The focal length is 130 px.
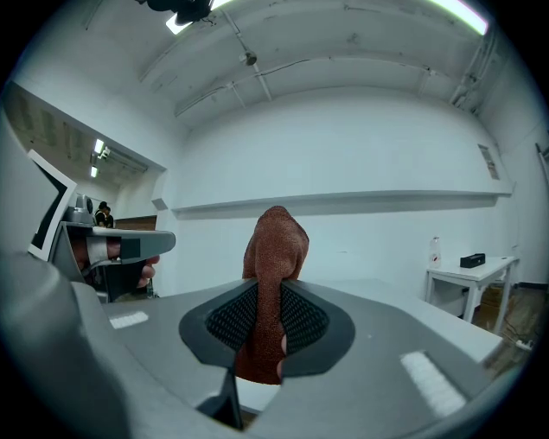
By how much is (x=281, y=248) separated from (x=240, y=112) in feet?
7.22

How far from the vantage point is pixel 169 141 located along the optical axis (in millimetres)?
1568

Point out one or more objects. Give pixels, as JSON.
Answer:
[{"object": "smaller white side table", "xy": [468, 273]}, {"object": "bottle", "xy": [437, 251]}]

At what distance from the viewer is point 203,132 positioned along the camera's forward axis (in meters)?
1.75

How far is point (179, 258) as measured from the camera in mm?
1586

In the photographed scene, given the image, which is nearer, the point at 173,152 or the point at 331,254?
the point at 331,254

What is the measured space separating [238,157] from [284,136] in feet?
1.84

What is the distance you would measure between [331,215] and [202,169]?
164.8cm

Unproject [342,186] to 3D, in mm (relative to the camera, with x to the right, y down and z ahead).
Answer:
(555, -269, 970)

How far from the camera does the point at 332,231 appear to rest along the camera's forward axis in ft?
3.52

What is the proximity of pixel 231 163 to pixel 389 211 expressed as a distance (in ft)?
5.50

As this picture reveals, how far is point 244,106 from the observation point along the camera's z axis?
1.49 metres

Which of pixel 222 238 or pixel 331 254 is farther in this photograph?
pixel 222 238

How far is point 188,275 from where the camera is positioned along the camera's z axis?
1484mm

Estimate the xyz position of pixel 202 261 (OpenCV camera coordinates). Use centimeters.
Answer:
(-87.5, 51.7, 144.0)

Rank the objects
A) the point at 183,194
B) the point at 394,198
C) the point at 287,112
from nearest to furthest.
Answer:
the point at 394,198 < the point at 287,112 < the point at 183,194

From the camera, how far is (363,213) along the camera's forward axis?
3.298 feet

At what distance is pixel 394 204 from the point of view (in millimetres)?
913
